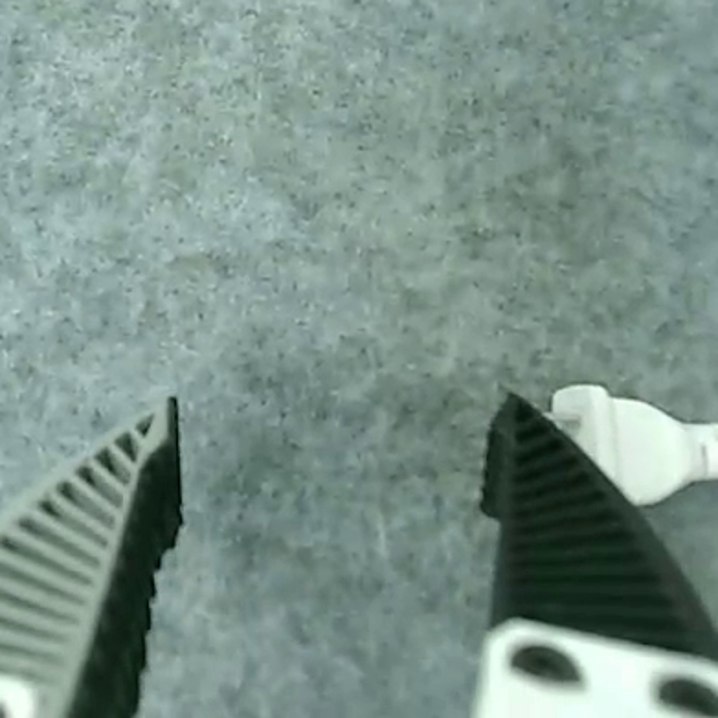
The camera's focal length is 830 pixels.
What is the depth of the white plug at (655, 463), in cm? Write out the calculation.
True size ≈ 1.6 cm
Opposite edges: (645, 503), (668, 416)
Size in the image = √((668 - 645)² + (503 - 416)²) = 90 px
Distance from the camera = focal length · true size / size in the image = 830 · 1.6 / 90 = 14.8 cm
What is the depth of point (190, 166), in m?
0.173
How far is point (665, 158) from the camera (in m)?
0.179
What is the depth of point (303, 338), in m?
0.165
